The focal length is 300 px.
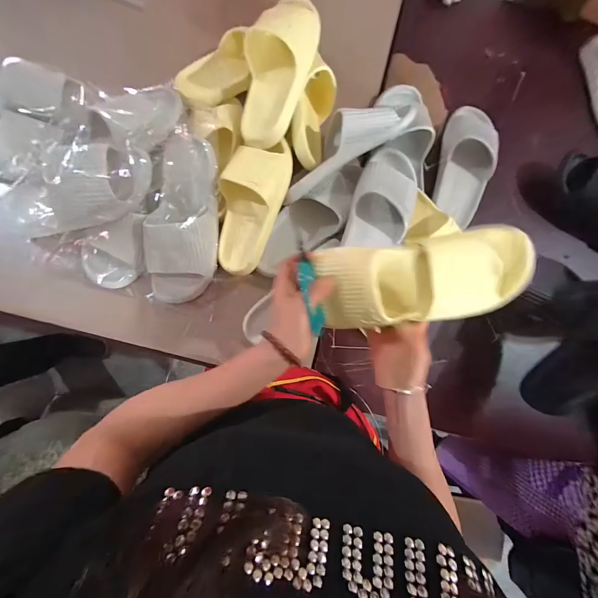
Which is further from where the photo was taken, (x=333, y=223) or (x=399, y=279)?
(x=333, y=223)

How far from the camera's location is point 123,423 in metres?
0.282

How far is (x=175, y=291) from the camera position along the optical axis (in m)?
0.535

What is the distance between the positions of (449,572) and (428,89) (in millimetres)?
785

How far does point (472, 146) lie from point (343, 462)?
66.0 cm

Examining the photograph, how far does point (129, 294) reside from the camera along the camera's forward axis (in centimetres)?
53.4

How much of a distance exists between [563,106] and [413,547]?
0.953 meters

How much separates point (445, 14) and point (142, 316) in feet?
3.105

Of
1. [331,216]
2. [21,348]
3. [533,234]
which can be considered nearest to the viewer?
[331,216]

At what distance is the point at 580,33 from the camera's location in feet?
2.169

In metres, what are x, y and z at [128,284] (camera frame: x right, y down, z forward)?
(-0.299, -0.025, 0.528)

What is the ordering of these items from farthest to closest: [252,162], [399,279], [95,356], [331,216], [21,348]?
1. [95,356]
2. [21,348]
3. [331,216]
4. [252,162]
5. [399,279]

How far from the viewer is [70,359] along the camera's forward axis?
1.187m

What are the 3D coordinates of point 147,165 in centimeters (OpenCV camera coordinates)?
(-23.4, -20.6, 46.5)

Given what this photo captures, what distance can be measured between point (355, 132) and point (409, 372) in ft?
1.269

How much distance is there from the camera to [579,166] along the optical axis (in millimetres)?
590

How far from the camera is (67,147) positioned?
0.421 metres

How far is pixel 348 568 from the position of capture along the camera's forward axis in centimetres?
16.4

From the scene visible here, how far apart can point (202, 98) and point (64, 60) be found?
1.680ft

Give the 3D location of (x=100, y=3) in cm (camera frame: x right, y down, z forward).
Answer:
(-51.7, -76.9, 78.3)

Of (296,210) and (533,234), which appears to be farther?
(533,234)

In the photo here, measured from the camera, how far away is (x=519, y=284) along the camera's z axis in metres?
0.358

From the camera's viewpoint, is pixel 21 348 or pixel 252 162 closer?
pixel 252 162
